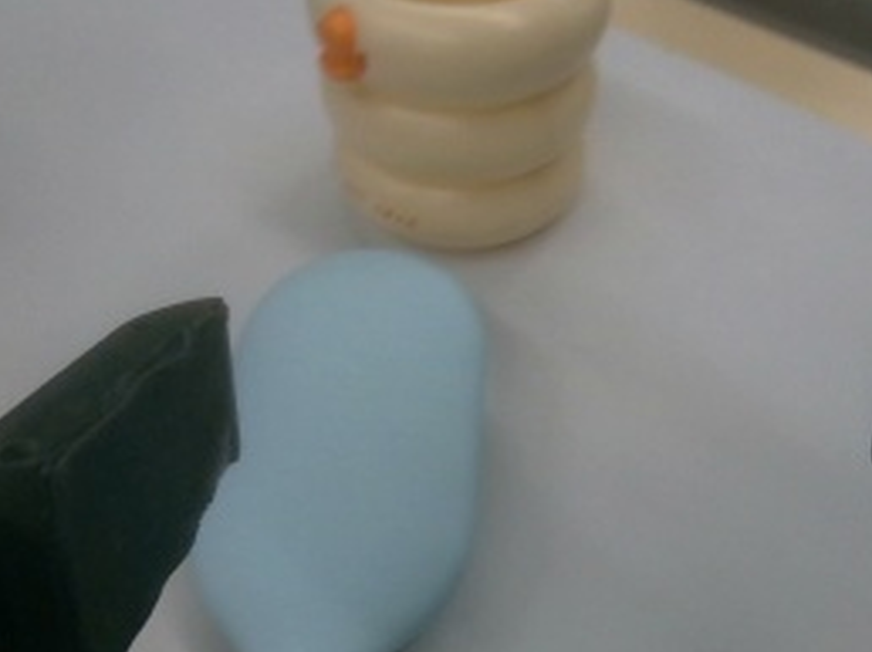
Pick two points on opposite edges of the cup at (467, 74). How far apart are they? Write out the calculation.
Physical size ≈ 9.3 cm
Endpoints: (322, 74), (593, 74)
Size in pixels = 593 − 322 = 271 px
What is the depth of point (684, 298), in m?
0.281
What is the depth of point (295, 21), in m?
0.404
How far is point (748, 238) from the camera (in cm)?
30.4
